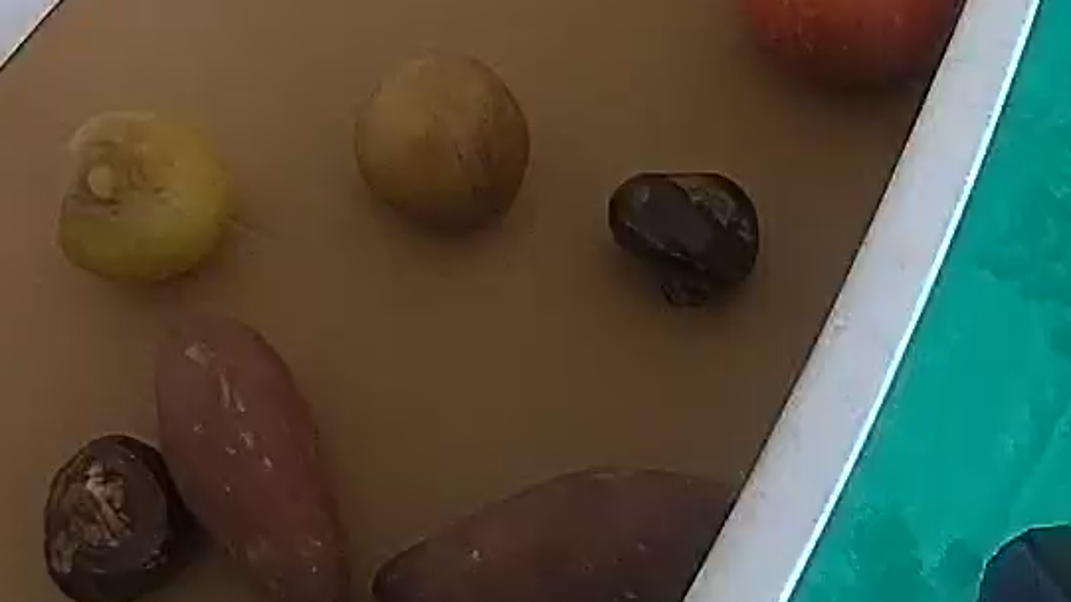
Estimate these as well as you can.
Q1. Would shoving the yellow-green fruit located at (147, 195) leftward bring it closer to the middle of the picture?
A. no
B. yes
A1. A.

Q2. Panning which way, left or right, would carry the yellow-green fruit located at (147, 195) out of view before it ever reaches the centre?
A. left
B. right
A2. B.

